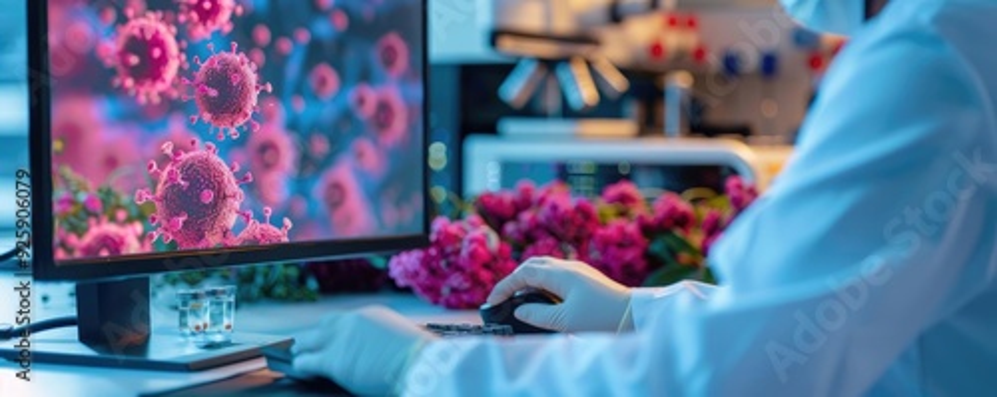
What's the physical length of the pink flower bouquet?
around 0.53 meters
Give me the direct distance from the computer mouse located at column 511, row 310 to the pink flower bouquet located at column 569, row 234.
I'd say 0.58 meters.
